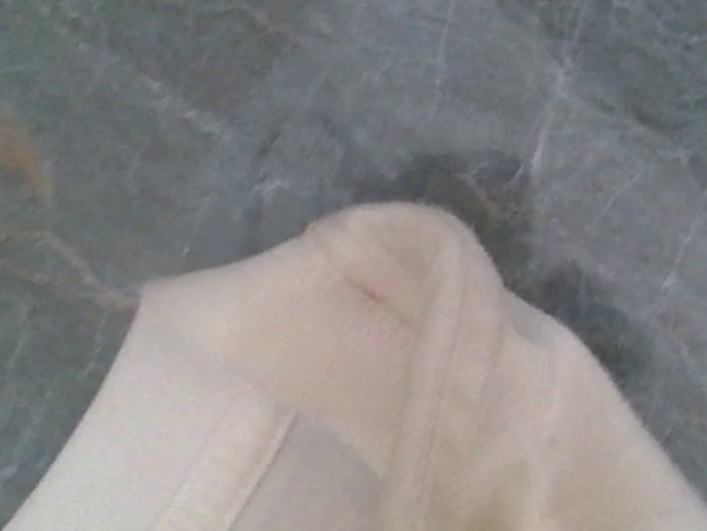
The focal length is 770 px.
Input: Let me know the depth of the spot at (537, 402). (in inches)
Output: Approximately 4.5 in
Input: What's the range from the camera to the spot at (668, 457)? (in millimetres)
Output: Approximately 121 mm
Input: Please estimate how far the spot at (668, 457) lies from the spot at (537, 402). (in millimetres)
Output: Approximately 27 mm
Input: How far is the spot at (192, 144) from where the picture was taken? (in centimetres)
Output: Approximately 12.7 cm
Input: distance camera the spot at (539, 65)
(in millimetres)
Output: Approximately 120 mm
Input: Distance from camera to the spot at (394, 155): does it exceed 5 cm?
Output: Yes
